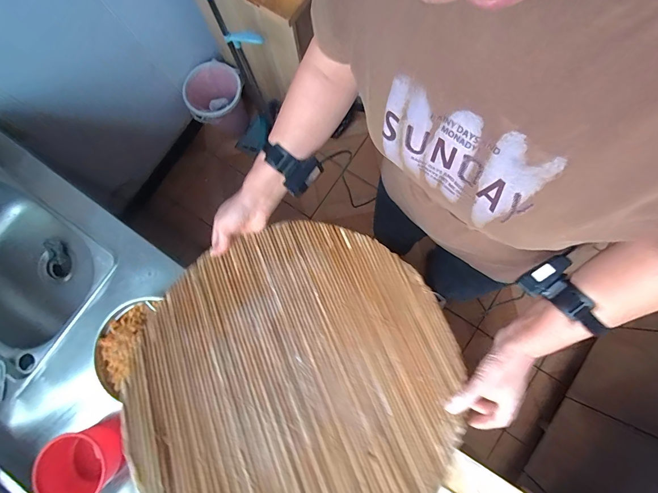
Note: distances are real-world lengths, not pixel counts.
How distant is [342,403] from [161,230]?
50.52 inches

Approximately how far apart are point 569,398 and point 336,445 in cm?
133.3

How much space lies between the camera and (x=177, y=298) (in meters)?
0.575

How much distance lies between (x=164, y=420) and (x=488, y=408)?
50.1cm

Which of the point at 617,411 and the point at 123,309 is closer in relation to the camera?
the point at 123,309

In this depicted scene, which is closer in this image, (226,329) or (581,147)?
(581,147)

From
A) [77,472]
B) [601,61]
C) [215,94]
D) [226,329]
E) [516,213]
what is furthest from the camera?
[215,94]

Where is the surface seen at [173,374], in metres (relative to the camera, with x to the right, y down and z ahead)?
(-0.239, 0.198, 0.514)

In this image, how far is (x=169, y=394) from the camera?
1.638ft

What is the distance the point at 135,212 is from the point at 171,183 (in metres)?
0.215

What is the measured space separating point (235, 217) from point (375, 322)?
303 millimetres

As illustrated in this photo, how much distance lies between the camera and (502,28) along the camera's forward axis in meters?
0.217

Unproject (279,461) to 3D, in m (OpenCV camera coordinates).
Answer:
(-0.069, 0.303, 0.470)

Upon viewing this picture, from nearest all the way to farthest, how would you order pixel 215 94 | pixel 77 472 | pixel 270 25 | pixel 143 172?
pixel 77 472 → pixel 270 25 → pixel 215 94 → pixel 143 172

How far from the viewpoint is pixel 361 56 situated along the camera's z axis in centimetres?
34.8

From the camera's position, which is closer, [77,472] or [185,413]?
[185,413]

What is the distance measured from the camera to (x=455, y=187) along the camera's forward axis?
1.184 ft

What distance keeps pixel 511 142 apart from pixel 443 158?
7.7 centimetres

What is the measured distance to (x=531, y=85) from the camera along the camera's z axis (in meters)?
0.230

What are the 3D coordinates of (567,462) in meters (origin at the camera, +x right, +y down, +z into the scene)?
(0.863, 0.781, 1.208)

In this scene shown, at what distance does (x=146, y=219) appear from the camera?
4.771ft

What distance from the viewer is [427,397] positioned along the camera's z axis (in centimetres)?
54.6

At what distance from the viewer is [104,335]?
2.367 feet
